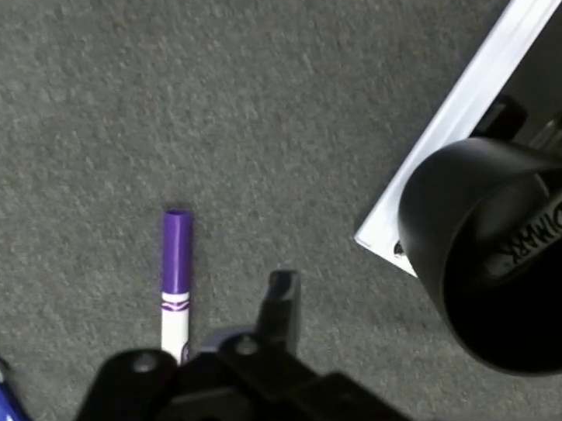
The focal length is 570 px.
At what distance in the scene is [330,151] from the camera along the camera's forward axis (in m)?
0.311

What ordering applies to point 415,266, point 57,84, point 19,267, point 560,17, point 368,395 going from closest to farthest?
1. point 368,395
2. point 415,266
3. point 560,17
4. point 57,84
5. point 19,267

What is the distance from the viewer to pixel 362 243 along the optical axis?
320 millimetres

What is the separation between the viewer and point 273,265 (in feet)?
1.083

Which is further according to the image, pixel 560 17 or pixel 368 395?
pixel 560 17

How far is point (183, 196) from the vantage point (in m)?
0.321

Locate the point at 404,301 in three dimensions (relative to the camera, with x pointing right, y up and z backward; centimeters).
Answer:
(7.4, -5.4, -33.3)

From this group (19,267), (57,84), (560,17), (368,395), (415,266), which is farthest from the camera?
(19,267)

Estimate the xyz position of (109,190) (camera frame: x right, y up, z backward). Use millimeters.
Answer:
(-91, 11, -321)

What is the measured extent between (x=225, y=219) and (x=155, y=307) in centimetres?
6.8

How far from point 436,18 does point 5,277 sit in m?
0.273

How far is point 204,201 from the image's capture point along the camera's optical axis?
321 mm

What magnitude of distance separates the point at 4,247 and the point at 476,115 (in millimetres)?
265

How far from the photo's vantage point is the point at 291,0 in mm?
292

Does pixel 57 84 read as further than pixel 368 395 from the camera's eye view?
Yes

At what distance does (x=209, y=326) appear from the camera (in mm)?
341

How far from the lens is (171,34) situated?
29.9 centimetres

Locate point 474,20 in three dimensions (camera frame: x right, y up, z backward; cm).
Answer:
(10.0, 9.9, -29.0)

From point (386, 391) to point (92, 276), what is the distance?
18.8cm

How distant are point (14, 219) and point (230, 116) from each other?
5.11 inches

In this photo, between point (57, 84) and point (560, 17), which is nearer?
point (560, 17)

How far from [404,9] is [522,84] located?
72mm

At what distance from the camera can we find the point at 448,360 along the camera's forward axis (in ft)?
1.122
